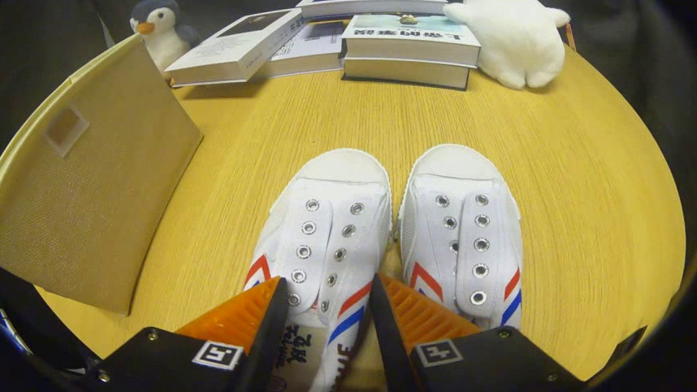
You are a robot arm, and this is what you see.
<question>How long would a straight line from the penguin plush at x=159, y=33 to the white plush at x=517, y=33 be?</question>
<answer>That's roughly 0.566 m.</answer>
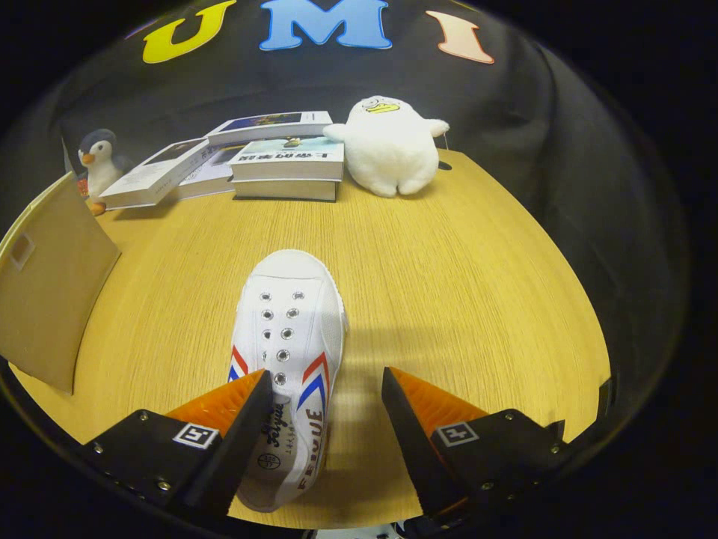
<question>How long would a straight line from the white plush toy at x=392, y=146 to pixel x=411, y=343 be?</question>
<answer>That's roughly 0.281 m.</answer>
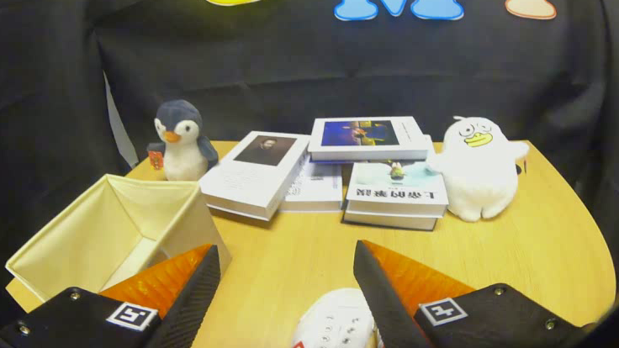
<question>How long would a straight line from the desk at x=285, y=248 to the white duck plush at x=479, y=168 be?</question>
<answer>That's roughly 0.350 m.</answer>
